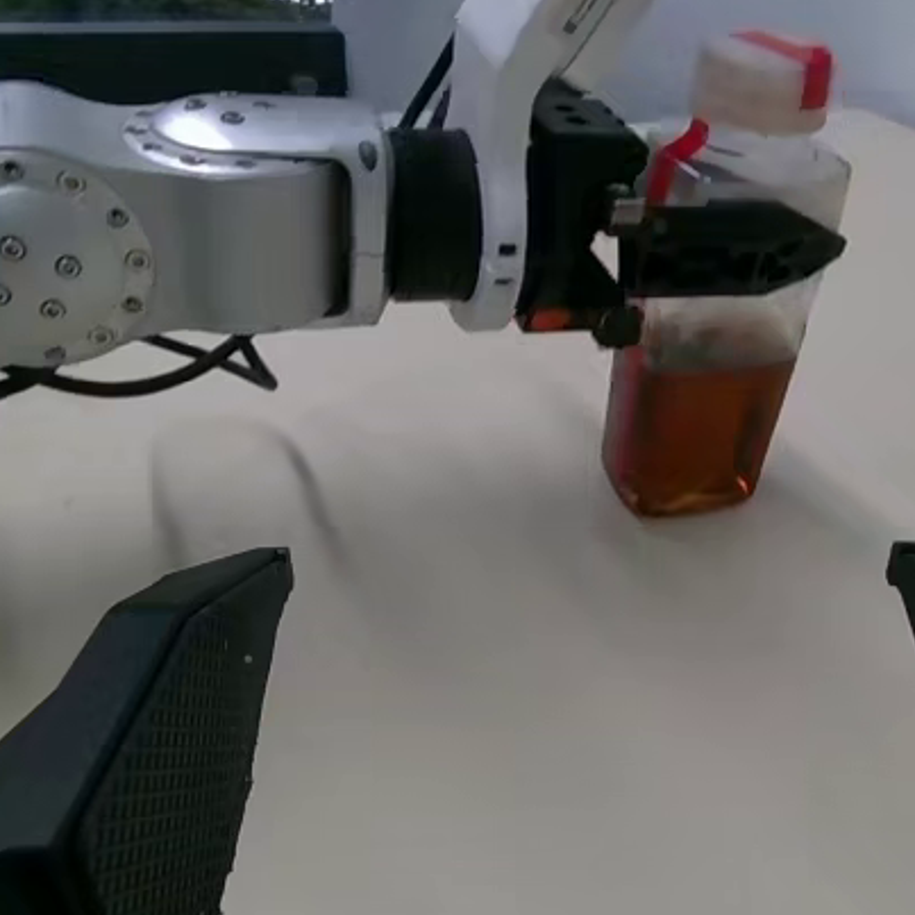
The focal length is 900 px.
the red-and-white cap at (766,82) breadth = 3.9 centimetres.
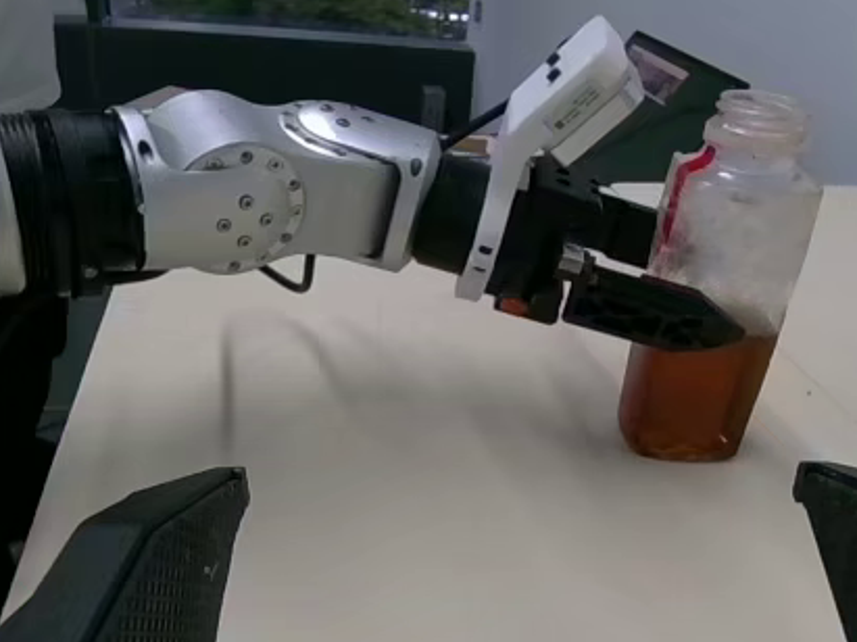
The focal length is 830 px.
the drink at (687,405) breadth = 5.8 centimetres.
